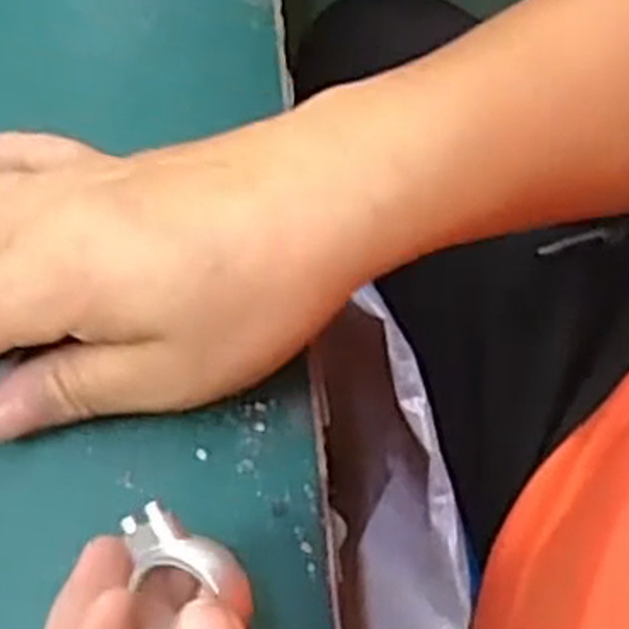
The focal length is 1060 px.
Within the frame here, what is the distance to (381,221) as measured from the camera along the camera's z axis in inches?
10.32

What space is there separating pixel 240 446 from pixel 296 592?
41mm

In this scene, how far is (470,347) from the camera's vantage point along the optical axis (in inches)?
19.48

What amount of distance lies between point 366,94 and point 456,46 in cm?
3.7

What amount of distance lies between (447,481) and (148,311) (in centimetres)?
29.9

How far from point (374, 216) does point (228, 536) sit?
9.6 centimetres

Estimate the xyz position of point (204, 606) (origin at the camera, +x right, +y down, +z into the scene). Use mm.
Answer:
(-22, 58, 217)

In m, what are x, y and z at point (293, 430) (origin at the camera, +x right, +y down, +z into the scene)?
(-0.006, 0.032, 0.302)

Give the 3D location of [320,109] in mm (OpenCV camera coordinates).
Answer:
(1, -55, 281)

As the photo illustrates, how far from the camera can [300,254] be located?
10.12 inches

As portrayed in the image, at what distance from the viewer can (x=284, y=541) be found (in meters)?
0.291

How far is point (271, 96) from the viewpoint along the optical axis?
0.337 m

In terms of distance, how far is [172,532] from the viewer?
229 mm

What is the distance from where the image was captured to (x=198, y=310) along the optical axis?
25.3cm

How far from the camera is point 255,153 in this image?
0.875 feet

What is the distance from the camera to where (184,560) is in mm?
228

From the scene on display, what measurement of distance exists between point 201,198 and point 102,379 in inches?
2.09
